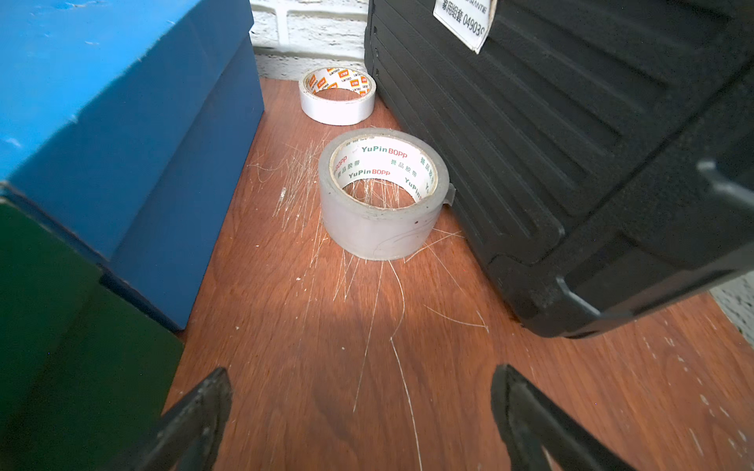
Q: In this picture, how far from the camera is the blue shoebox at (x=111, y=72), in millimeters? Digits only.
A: 105
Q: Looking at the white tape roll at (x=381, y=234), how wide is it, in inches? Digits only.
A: 3.5
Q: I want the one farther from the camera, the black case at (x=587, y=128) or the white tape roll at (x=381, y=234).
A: white tape roll
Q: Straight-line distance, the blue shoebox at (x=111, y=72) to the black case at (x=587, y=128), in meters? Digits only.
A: 0.194
